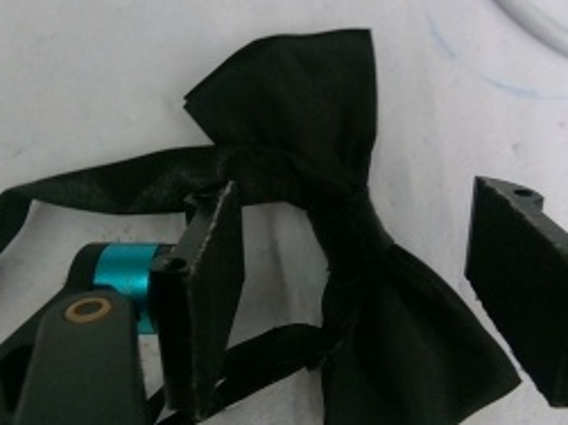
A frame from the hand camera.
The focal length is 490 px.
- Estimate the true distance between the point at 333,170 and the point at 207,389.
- 55 mm
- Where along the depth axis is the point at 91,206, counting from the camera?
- 108 mm
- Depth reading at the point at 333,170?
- 109 mm
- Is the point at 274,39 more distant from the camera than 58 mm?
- yes
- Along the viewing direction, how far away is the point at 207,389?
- 73 mm
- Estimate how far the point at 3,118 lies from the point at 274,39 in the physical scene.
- 67 mm
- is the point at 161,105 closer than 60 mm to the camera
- no
